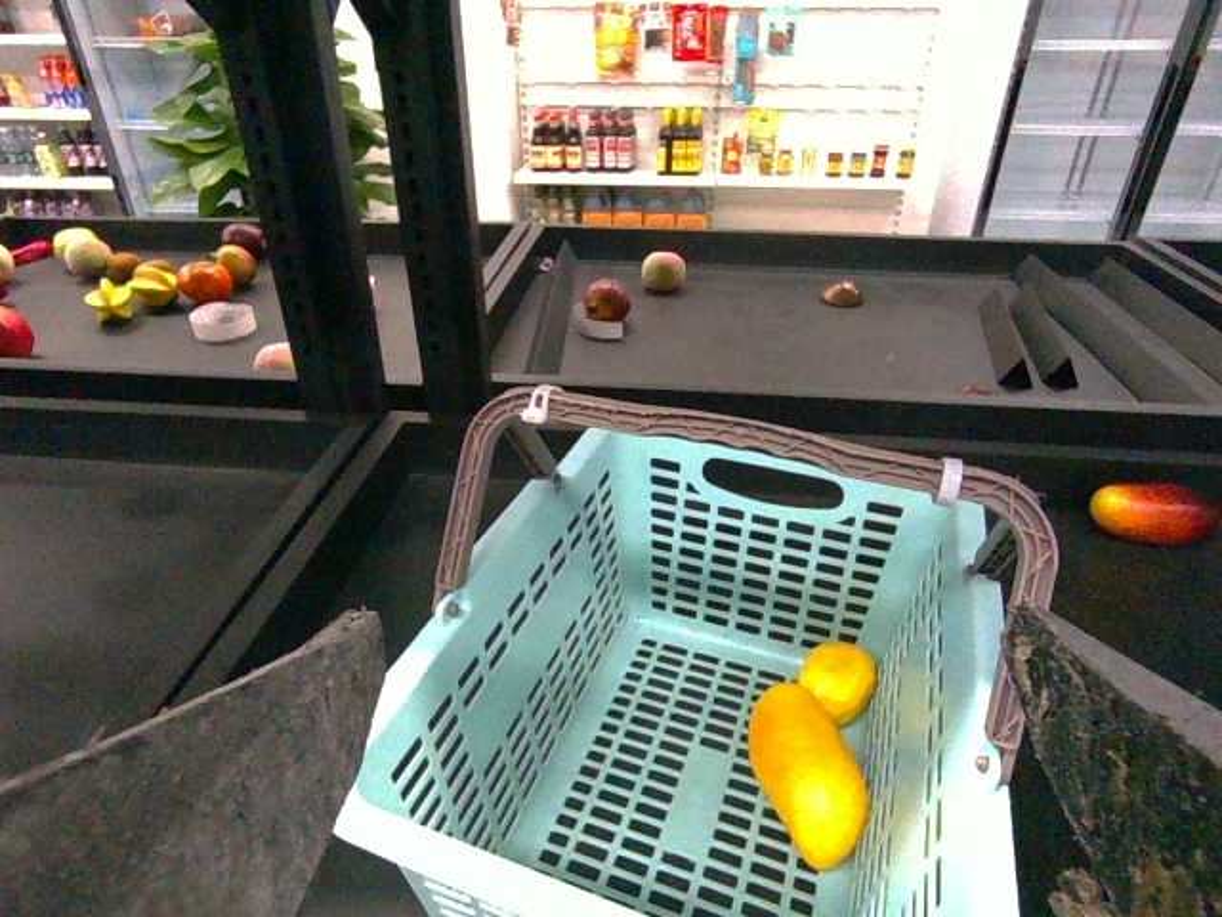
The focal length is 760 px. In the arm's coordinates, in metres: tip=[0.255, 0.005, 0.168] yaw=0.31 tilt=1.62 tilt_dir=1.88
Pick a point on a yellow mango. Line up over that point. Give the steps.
Yellow mango: pixel (806, 774)
Going straight down, the gripper lands: below the image
Gap right in the image ≈ 0.130 m
Gap up in the image ≈ 0.267 m
Image right, in the arm's axes = (cos(yaw), sin(yaw)) = (cos(0.31), sin(0.31)) = (0.952, 0.305)
Image up, in the arm's axes = (-sin(yaw), cos(yaw)) = (-0.305, 0.952)
Move = gap right · image right + gap up · image up = 0.130 · (0.952, 0.305) + 0.267 · (-0.305, 0.952) = (0.042, 0.294) m
Target = tip + move = (0.255, 0.005) + (0.042, 0.294) = (0.297, 0.299) m
Length of the move = √(0.042² + 0.294²) = 0.297 m
Lined up to begin with (within 0.02 m)? 0.297 ≥ 0.02, so no
